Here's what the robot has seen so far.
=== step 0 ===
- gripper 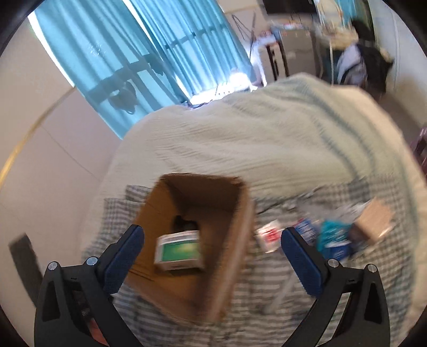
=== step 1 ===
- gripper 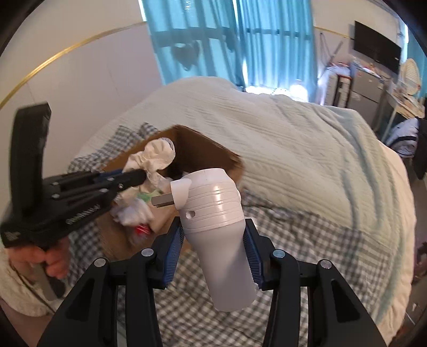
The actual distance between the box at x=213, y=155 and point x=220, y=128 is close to 24.4 centimeters.
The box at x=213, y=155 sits 34.0 centimeters from the camera.
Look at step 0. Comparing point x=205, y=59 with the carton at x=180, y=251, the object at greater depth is point x=205, y=59.
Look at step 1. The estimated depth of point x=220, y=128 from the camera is 54.8 centimeters.
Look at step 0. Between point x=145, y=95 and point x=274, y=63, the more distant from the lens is point x=145, y=95.
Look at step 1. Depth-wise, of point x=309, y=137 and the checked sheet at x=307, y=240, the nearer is the checked sheet at x=307, y=240.
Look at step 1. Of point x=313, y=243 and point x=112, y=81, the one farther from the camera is point x=112, y=81.
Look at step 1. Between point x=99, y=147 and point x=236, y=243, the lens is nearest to point x=236, y=243.
